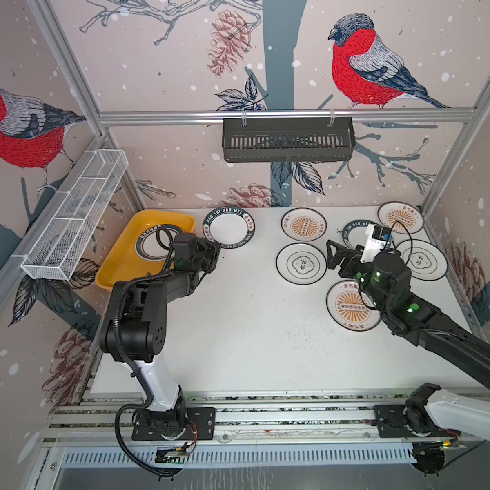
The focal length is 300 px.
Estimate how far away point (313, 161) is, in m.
1.109
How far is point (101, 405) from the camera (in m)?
0.804
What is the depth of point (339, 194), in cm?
122.5
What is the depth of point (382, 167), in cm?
112.9
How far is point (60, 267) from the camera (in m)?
0.633
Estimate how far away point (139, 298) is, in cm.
55.6
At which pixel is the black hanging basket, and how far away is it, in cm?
(264, 142), 107.2 cm
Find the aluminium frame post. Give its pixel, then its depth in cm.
(114, 143), 101.2 cm
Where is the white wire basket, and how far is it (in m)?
(62, 239), 0.735 m
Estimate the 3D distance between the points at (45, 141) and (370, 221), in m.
1.075
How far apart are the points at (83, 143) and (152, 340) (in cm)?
74.2
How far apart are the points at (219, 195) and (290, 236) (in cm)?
34.3
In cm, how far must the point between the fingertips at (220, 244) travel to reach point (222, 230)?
5.9
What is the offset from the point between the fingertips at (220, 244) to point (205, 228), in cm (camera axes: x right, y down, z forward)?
-5.5, -5.5, 2.2
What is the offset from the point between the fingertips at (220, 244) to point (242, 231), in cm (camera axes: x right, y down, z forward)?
7.0, -4.3, 3.6
